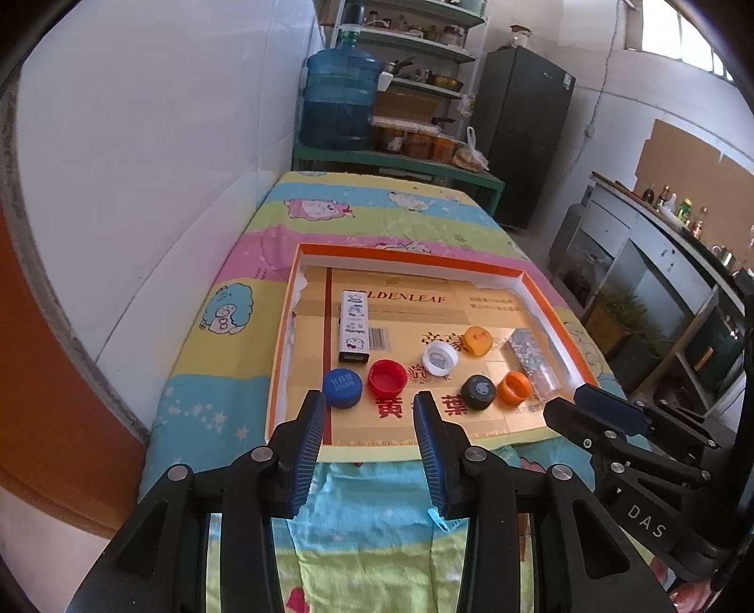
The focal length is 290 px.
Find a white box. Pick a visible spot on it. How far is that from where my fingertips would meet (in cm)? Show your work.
Where the fingertips would meet: pixel (370, 399), depth ~ 13.1 cm
White box: pixel (355, 327), depth ~ 25.5 cm
Ahead = object depth - fingertip depth = 25.5 - 13.1 = 12.4 cm
Right of the fingertips ~ -1.4 cm
Down from the fingertips ~ -3.1 cm
Straight-line distance = sqrt(ahead**2 + right**2 + down**2) = sqrt(12.4**2 + (-1.4)**2 + (-3.1)**2) = 12.9 cm
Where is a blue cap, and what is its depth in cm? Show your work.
Position in the image: (343, 387)
Edges: (342, 368), (342, 409)
Span in pixels = 409 - 368 = 41 px
Physical span ~ 3.1 cm
Depth = focal length * physical span / span in pixels = 290 * 3.1 / 41 = 21.9 cm
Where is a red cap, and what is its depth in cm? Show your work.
Position in the image: (387, 377)
Edges: (381, 400), (393, 359)
Span in pixels = sqrt((393 - 381)**2 + (400 - 359)**2) = 43 px
Physical span ~ 3.5 cm
Depth = focal length * physical span / span in pixels = 290 * 3.5 / 43 = 23.6 cm
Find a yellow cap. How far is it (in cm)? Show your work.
Position in the image: (477, 341)
Edges: (465, 330), (489, 351)
Span in pixels = sqrt((489 - 465)**2 + (351 - 330)**2) = 32 px
Physical span ~ 3.2 cm
Depth = focal length * physical span / span in pixels = 290 * 3.2 / 32 = 29.0 cm
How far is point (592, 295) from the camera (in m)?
1.216
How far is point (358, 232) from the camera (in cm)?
42.9
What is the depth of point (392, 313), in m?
0.296
